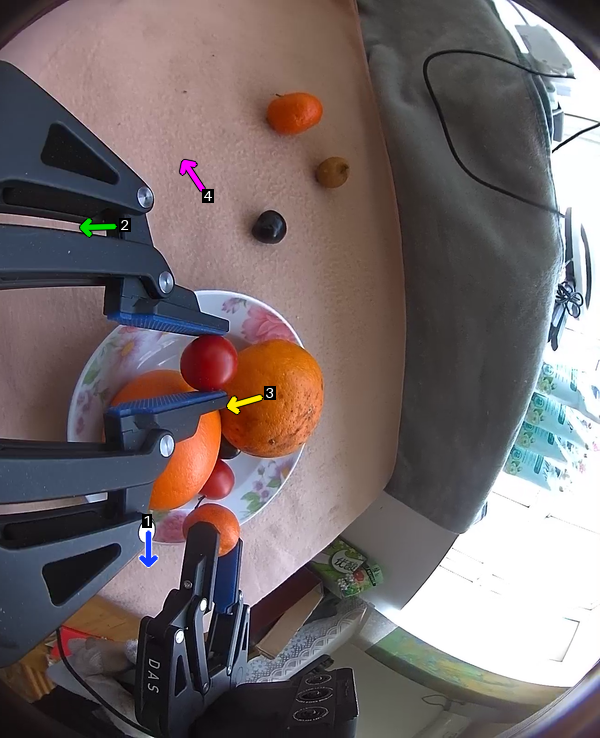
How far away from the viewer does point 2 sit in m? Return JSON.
{"result_m": 0.110}
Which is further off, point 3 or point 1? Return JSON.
{"result": "point 1"}
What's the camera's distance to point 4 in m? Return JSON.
{"result_m": 0.135}
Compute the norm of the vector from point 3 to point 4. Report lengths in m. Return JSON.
{"result_m": 0.153}
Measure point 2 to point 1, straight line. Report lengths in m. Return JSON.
{"result_m": 0.263}
